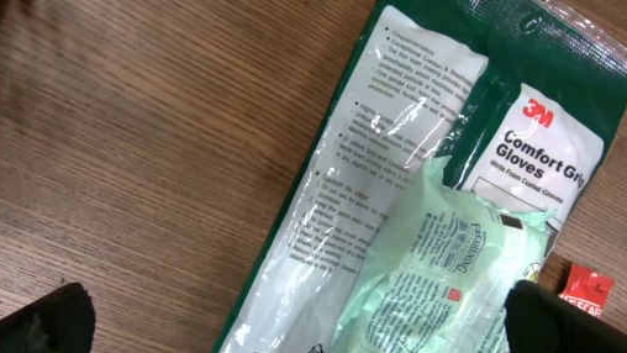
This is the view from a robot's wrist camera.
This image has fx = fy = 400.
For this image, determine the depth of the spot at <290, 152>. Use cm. 18.0 cm
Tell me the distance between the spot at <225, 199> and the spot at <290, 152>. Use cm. 3.6 cm
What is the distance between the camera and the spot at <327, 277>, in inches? 6.6 in
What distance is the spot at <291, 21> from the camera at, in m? 0.173 m
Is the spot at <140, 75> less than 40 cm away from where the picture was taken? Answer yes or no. Yes
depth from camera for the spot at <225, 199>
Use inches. 7.0 in
